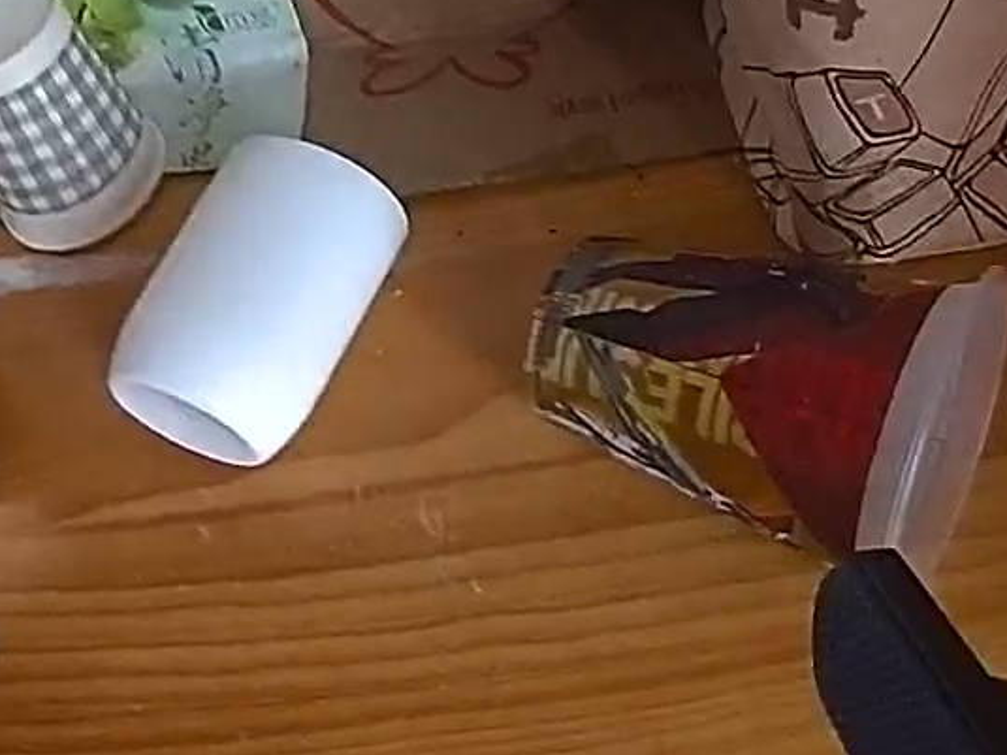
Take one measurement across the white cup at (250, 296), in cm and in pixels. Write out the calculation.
Physical size ≈ 6.0 cm
Edge pixels: (169, 252), (346, 349)
Apparent size = √((346 − 169)² + (349 − 252)²) = 202 px
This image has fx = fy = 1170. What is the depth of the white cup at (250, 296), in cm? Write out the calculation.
Depth = focal length × physical size / apparent size = 1170 × 6.0 / 202 = 34.8 cm
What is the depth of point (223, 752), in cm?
29.6
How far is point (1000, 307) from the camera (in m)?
0.259
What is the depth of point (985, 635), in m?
0.267
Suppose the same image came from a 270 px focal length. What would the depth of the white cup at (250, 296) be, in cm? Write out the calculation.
Depth = focal length × physical size / apparent size = 270 × 6.0 / 202 = 8.0 cm
